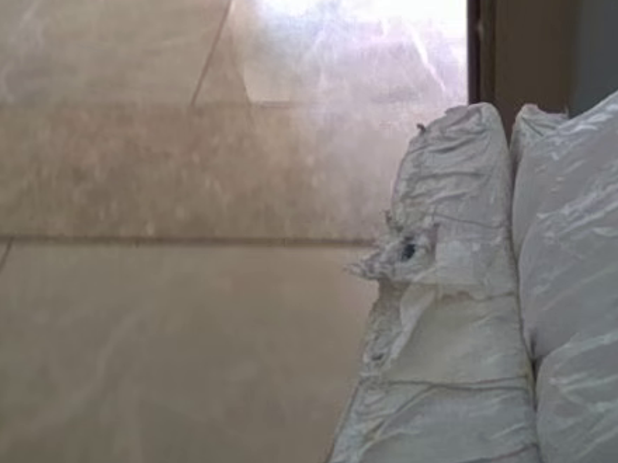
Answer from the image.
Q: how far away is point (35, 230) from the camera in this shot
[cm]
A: approximately 109.7 cm
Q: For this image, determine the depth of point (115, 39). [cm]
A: approximately 136.2 cm
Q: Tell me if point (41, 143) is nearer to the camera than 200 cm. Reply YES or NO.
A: YES
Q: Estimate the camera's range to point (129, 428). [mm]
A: approximately 892 mm
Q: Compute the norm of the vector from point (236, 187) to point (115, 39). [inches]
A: approximately 15.5 in
